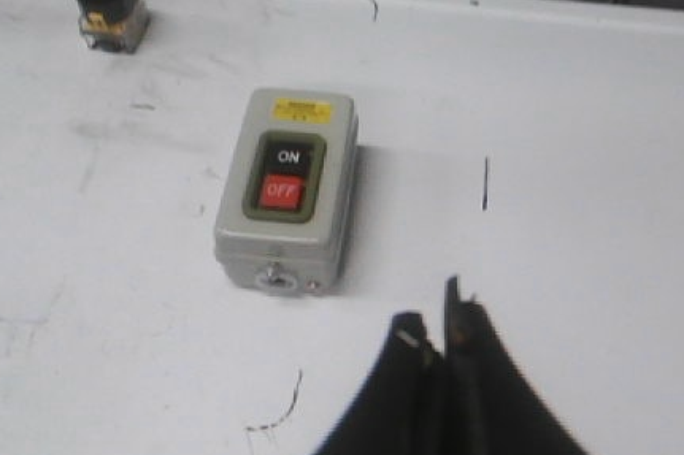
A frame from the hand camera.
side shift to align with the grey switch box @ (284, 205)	Left: 2.8 inches.
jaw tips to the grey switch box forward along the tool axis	9.2 inches.
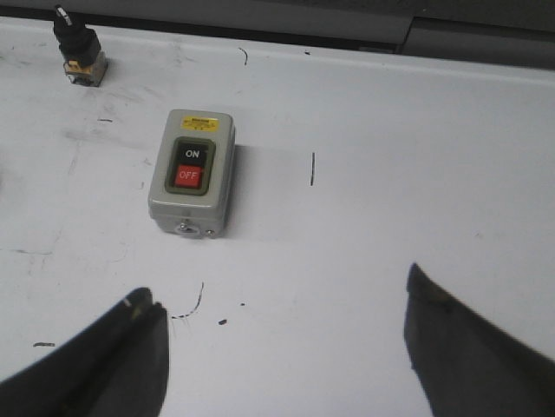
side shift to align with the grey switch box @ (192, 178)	Left: 2.7 inches.
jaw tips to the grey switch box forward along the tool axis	8.4 inches.
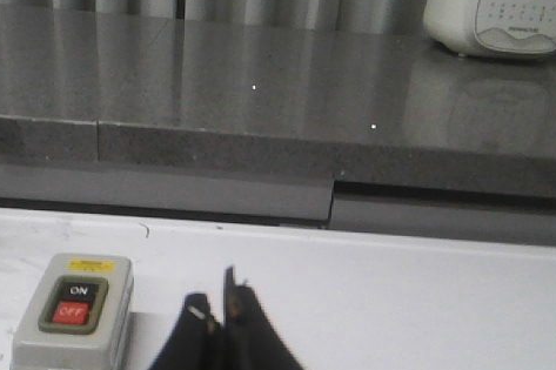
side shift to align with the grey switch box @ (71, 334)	Left: 3.2 inches.
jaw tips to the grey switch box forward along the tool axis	6.9 inches.
